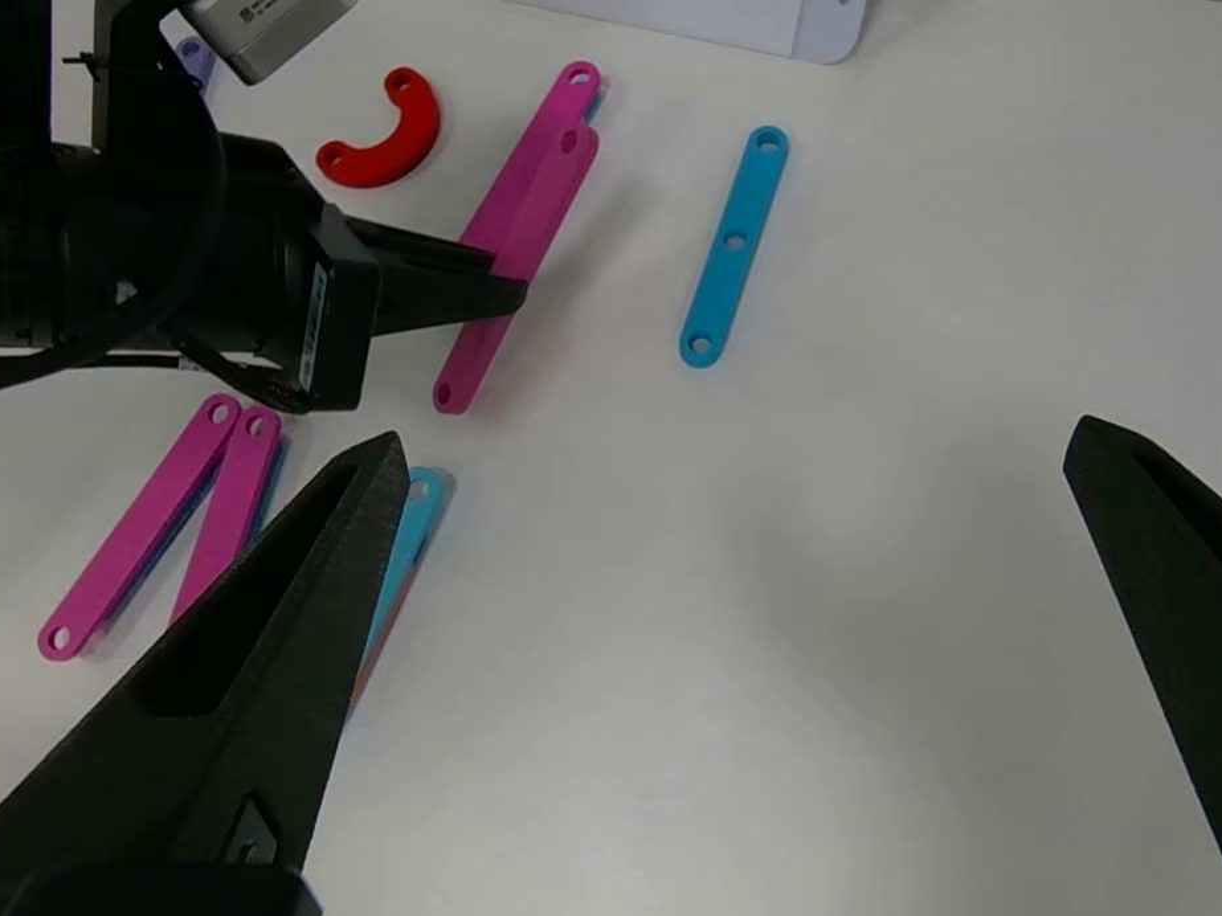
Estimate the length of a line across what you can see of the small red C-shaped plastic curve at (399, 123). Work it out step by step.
Actual span ≈ 6.3 cm
Opposite edges: (344, 185), (432, 88)
Span in pixels = √((432 - 344)² + (185 - 88)²) = 131 px
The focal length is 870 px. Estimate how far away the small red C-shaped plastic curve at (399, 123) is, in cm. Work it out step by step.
Distance = focal length · actual span / span in pixels = 870 · 6.3 / 131 = 41.8 cm
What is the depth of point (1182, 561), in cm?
9.8
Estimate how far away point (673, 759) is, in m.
0.32
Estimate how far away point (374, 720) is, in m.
0.34
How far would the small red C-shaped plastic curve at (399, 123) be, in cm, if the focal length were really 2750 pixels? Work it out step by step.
Distance = focal length · actual span / span in pixels = 2750 · 6.3 / 131 = 132.3 cm
